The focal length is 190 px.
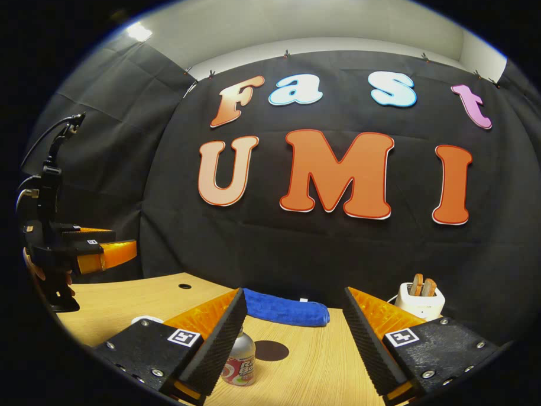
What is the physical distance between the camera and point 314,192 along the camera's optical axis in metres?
0.549

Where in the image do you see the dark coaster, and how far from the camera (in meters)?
(271, 350), 0.291 meters

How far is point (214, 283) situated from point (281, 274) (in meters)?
0.295

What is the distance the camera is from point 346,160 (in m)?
0.512

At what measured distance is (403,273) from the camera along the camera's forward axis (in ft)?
1.366

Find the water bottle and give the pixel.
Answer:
(238, 361)

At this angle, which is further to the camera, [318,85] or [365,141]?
[318,85]

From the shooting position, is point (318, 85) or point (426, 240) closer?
point (426, 240)

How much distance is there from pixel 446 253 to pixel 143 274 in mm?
1197

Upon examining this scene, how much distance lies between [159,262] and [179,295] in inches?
11.34

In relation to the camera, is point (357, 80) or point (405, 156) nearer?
point (405, 156)

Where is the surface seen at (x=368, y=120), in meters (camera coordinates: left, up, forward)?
(-0.308, 0.312, 0.505)

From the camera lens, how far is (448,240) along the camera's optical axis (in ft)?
1.148

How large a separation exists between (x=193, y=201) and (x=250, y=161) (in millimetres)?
307

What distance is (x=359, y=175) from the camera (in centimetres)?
49.1

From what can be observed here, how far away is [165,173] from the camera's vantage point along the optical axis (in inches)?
32.10

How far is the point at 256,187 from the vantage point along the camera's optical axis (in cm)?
62.8

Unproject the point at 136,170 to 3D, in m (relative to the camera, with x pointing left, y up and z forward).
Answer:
(0.667, 0.182, 0.747)

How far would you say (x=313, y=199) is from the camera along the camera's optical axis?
550mm
